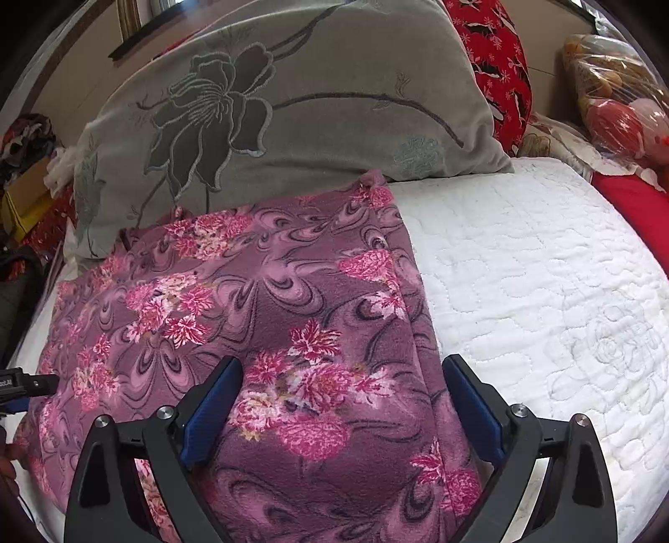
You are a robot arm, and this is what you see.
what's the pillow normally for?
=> It's for resting your head on while sleeping or lying down.
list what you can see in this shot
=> A grey pillow with a flower design, a folded purple floral fabric, a white quilted bed surface, some red fabric, a filled clear plastic bag and the gripper jaws.
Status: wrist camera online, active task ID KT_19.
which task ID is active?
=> KT_19
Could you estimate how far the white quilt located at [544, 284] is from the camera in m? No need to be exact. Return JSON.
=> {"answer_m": 0.12}
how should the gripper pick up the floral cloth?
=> Pinch a folded edge and lift slowly.
